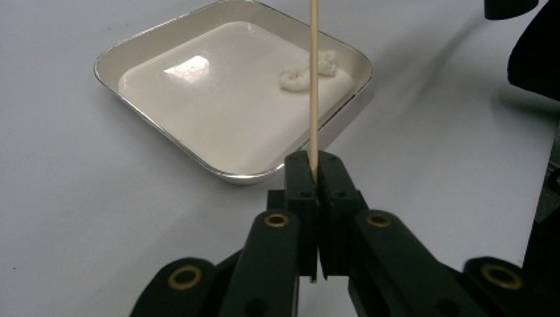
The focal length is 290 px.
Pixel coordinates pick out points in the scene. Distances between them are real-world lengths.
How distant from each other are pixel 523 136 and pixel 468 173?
0.218 ft

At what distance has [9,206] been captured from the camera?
14.1cm

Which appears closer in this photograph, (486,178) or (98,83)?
(486,178)

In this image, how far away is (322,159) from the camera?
94 millimetres

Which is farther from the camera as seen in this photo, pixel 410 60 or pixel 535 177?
pixel 410 60

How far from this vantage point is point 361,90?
0.19m

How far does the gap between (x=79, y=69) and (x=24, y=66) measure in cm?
3.7

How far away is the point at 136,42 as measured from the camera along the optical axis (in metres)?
0.20

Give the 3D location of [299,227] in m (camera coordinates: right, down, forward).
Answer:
(0.004, 0.016, 0.068)

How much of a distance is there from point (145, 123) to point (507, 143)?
24.6 centimetres

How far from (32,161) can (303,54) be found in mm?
196

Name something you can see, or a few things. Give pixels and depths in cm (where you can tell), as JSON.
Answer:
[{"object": "thin wooden skewer", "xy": [313, 78]}, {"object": "shallow white tray", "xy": [165, 40], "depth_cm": 22.0}]

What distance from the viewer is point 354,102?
0.694ft

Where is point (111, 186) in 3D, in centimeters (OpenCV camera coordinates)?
(-9.0, 1.5, 15.3)

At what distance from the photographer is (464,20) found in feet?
1.00

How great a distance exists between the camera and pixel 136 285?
0.13 meters

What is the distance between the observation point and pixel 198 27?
0.778 feet

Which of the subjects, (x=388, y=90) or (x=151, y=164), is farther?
(x=388, y=90)
